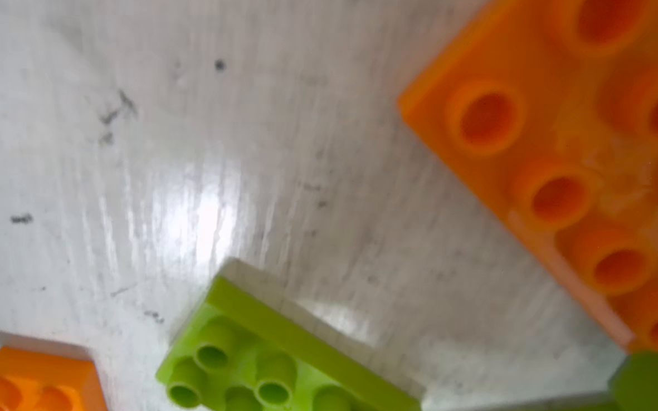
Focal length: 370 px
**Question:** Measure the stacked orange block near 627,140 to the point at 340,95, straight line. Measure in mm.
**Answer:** 44 mm.

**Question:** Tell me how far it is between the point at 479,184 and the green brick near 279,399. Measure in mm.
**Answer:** 61 mm.

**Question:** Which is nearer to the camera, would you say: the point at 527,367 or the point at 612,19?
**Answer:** The point at 612,19.

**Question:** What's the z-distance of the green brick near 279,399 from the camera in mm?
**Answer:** 85 mm.

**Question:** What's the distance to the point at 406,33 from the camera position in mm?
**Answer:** 71 mm.

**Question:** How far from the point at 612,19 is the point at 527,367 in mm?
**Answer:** 76 mm.

